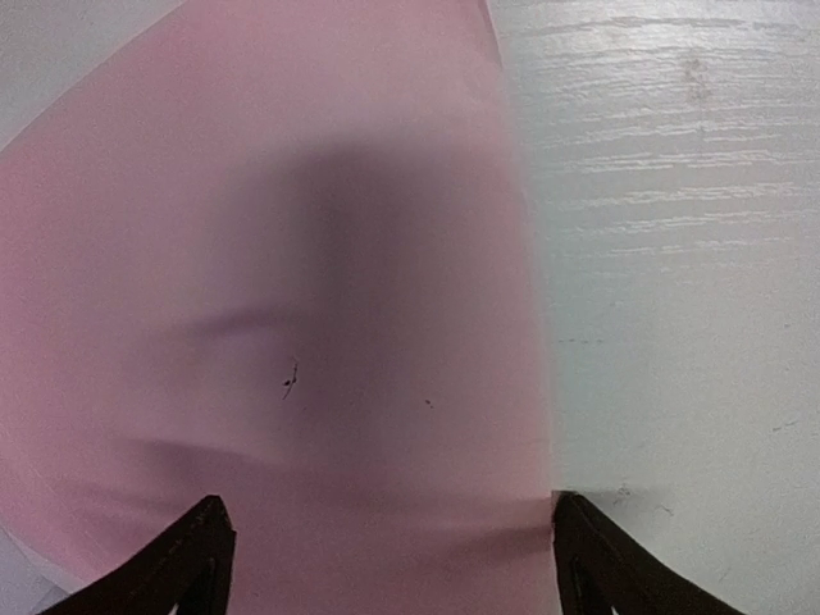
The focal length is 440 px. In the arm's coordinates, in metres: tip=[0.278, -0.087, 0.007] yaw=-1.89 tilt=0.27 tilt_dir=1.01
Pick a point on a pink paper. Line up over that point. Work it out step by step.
Pink paper: at (272, 197)
Going straight down, the gripper lands at: (405, 498)
Offset right in the image ≈ -0.027 m
Offset up in the image ≈ 0.071 m
Image right, in the arm's axes = (cos(yaw), sin(yaw)) = (cos(-1.89), sin(-1.89)) = (-0.314, -0.949)
Image up, in the arm's axes = (-sin(yaw), cos(yaw)) = (0.949, -0.314)
Move = offset right · image right + offset up · image up = -0.027 · (-0.314, -0.949) + 0.071 · (0.949, -0.314) = (0.076, 0.003) m
Goal = tip + move = (0.278, -0.087) + (0.076, 0.003) = (0.354, -0.084) m
Length of the move = √(0.076² + 0.003²) = 0.076 m
Lined up already (within 0.02 m)? 0.076 ≥ 0.02, so no
